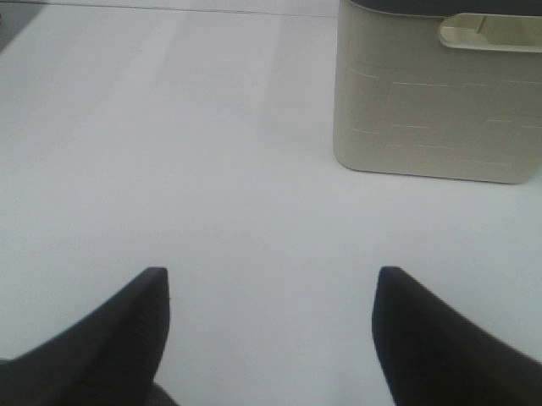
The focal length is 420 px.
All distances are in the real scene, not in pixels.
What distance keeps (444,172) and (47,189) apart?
41.7 centimetres

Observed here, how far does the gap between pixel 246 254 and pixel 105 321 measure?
31.7 cm

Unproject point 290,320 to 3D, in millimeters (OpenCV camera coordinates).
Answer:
(16, 112, 360)

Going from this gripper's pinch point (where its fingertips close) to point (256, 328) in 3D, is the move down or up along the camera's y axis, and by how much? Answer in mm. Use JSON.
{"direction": "down", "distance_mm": 86}

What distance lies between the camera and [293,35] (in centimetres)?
63.6

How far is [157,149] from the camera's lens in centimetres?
48.6

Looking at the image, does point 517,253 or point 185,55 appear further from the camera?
point 185,55

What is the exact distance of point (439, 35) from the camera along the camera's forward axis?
31.5 cm

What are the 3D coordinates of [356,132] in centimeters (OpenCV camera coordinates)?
(8.4, -5.5, 41.5)

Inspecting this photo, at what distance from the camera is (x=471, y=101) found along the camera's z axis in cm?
36.4

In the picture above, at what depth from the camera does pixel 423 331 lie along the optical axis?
89 mm

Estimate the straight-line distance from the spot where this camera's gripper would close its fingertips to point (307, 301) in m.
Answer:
0.261

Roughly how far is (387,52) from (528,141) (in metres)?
0.171

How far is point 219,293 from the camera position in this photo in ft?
1.231

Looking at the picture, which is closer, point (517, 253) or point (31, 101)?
point (517, 253)

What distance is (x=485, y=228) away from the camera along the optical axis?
41.8cm

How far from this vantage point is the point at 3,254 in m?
0.400

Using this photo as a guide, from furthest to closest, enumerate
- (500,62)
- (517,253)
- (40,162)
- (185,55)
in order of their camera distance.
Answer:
(185,55), (40,162), (517,253), (500,62)

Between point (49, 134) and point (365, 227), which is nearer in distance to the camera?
point (365, 227)

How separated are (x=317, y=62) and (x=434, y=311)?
54.3 centimetres

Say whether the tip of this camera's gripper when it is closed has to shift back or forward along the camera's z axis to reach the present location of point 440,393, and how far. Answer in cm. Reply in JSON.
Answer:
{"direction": "back", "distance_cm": 3.9}

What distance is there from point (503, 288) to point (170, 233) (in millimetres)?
309

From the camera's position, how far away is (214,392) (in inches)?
12.81

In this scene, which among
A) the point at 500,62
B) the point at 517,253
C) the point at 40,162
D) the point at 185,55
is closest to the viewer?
the point at 500,62

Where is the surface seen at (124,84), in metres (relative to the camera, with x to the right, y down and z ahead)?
(-0.193, -0.138, 0.562)

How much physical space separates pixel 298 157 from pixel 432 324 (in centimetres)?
39.7

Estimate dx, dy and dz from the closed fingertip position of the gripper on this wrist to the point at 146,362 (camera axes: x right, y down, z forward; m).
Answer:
(-0.030, 0.010, -0.019)
